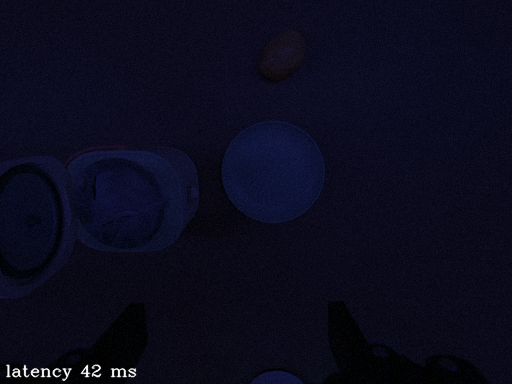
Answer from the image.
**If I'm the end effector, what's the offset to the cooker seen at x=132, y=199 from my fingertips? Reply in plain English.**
0.182m to the left, 0.004m up and 0.306m forward in the hand's frame.

